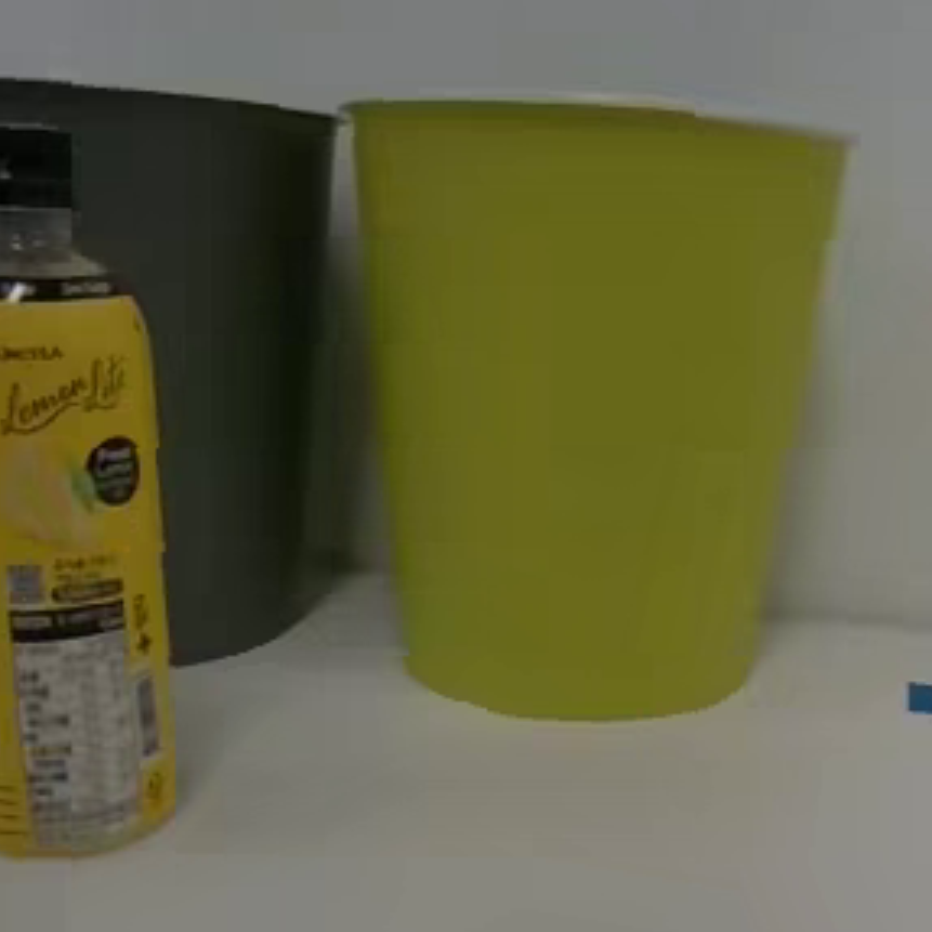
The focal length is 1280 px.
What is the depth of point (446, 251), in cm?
45.8
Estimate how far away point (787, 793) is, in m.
0.464
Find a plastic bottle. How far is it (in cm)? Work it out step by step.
Pixel: (47, 534)
Endpoints: (7, 127), (71, 855)
Span in the image = sqrt((71 - 7)^2 + (855 - 127)^2) = 731 px
Real span ≈ 20.4 cm
Distance from the camera = focal length * real span / span in the image = 1280 * 20.4 / 731 = 35.7 cm
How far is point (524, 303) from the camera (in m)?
0.454
